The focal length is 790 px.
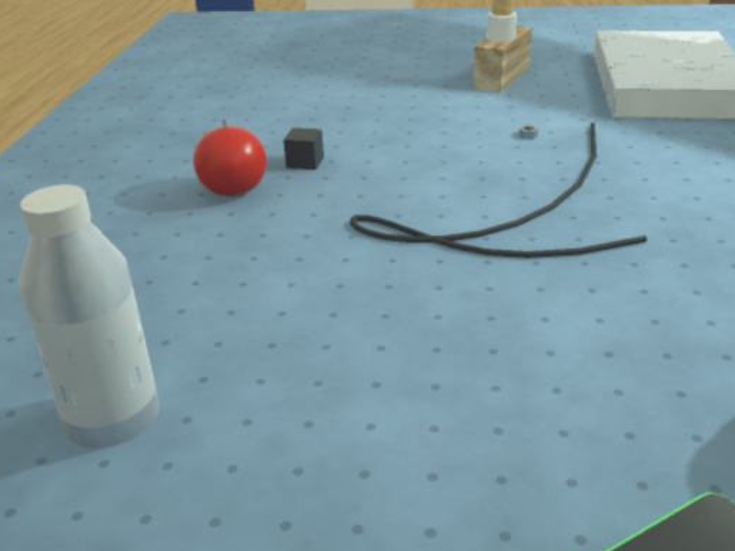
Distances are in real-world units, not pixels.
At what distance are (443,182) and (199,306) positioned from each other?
0.26 metres

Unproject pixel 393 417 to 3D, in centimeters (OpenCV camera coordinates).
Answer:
(1.4, 8.0, 45.0)

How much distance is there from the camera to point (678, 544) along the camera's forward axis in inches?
14.20

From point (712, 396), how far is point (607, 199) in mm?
245

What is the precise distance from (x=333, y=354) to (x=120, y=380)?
13.4 cm

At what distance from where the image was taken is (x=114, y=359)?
415mm

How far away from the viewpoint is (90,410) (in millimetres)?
425

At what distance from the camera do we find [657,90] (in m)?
0.79

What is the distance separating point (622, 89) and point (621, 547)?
0.55m

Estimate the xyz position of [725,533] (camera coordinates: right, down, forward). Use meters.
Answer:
(0.163, 0.117, 0.365)

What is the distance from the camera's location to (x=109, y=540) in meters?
0.39

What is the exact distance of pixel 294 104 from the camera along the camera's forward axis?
2.874ft

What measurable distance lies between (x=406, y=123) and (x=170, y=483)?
50.1 cm

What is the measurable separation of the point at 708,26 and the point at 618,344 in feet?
2.47

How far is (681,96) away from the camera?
2.590 feet

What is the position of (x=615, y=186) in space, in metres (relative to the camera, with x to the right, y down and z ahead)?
(0.213, -0.077, 0.679)

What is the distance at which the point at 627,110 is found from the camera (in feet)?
2.64

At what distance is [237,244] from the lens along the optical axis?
0.62 m
